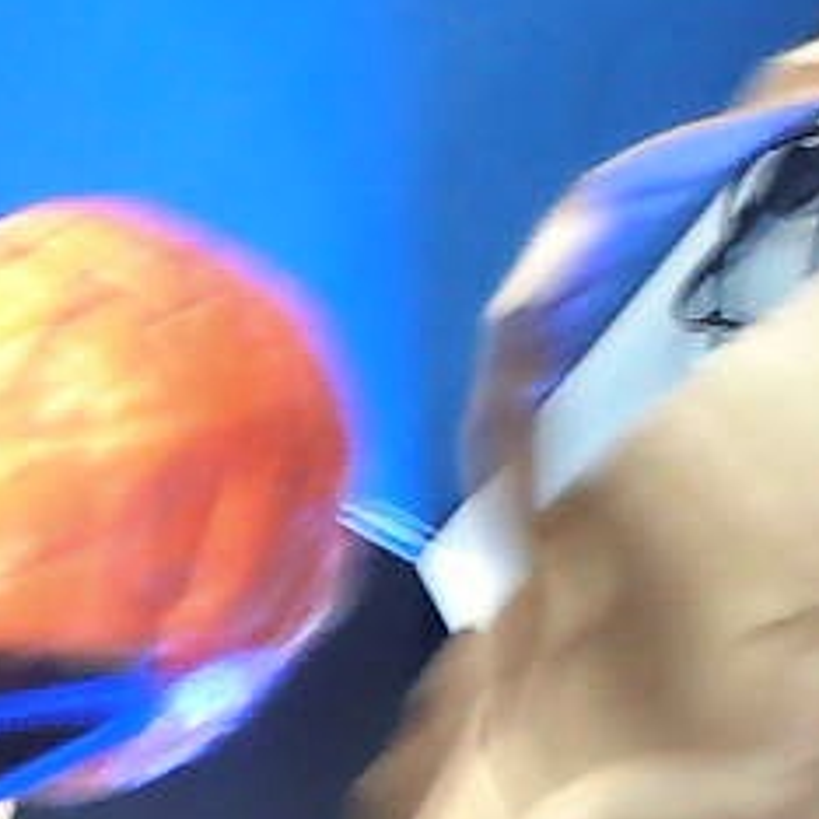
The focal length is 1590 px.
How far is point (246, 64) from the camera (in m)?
0.543
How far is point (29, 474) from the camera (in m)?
0.190
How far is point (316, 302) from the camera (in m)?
0.591
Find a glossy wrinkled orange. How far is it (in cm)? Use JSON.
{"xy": [68, 442], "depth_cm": 19.2}
